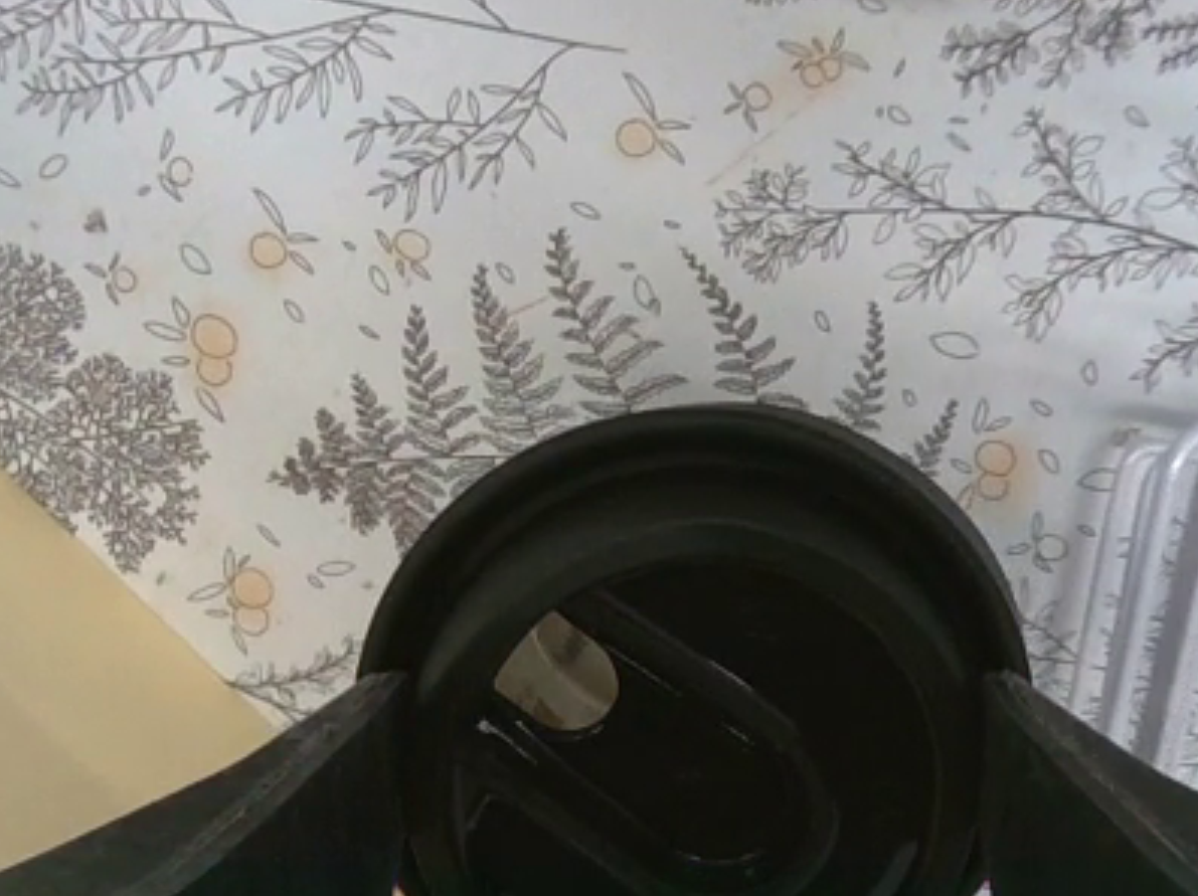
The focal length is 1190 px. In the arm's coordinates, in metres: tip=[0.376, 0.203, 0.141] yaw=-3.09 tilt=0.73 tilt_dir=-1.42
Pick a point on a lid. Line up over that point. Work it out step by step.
Lid: at (695, 638)
Where the gripper would land: (696, 705)
Gap right in the image ~ 0.001 m
Gap up in the image ~ 0.010 m
Image right, in the arm's axes = (cos(yaw), sin(yaw)) = (cos(-3.09), sin(-3.09)) = (-0.999, -0.052)
Image up, in the arm's axes = (-sin(yaw), cos(yaw)) = (0.052, -0.999)
Move = gap right * image right + gap up * image up = 0.001 * (-0.999, -0.052) + 0.010 * (0.052, -0.999) = (0.000, -0.010) m
Target = tip + move = (0.376, 0.203) + (0.000, -0.010) = (0.376, 0.193) m
Length of the move = sqrt(0.000**2 + (-0.010)**2) = 0.010 m
Already lined up (within 0.02 m)? 0.010 < 0.02, so yes
